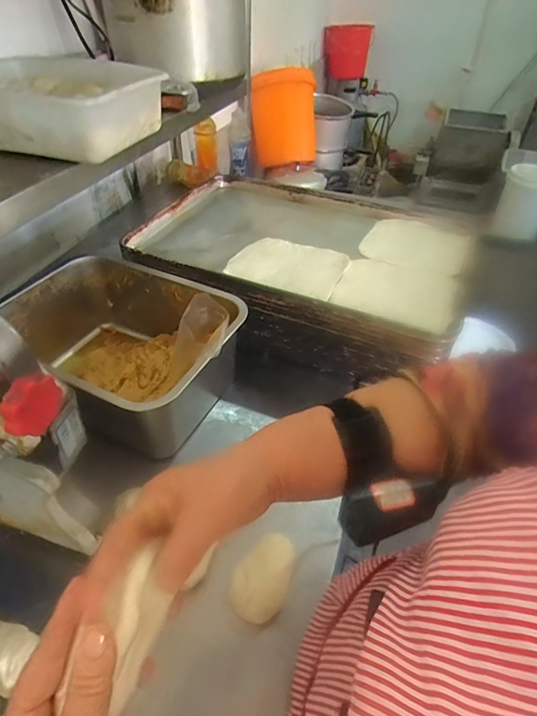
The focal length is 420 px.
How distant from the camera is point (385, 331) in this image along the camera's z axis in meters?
0.64

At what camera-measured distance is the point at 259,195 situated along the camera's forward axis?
1001 mm

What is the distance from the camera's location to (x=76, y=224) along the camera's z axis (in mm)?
1122

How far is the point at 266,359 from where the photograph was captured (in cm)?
78.4

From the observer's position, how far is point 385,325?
63.4cm

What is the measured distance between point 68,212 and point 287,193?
1.841 feet

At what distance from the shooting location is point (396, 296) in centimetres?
73.6

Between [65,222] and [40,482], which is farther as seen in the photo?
[65,222]

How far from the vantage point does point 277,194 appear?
0.99 m

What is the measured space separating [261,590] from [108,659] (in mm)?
280

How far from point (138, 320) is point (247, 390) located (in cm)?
26.6

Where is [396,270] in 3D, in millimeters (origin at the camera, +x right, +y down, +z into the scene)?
(236, -161, 778)

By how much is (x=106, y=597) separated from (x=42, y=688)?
2.01 inches

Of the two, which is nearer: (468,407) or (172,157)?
(468,407)

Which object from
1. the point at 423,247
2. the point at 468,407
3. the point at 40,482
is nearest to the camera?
the point at 468,407

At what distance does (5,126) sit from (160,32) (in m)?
0.43

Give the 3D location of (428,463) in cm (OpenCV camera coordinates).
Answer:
(12.0, 8.0, 31.7)

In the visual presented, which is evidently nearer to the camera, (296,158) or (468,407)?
(468,407)

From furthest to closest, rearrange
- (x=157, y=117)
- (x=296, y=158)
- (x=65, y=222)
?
(x=296, y=158) > (x=65, y=222) > (x=157, y=117)

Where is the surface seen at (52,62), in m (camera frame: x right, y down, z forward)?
(-0.425, -0.582, 0.831)

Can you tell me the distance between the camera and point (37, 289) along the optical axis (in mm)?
691

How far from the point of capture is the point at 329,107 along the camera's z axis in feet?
7.54

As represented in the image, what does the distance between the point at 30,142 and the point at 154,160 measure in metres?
0.81
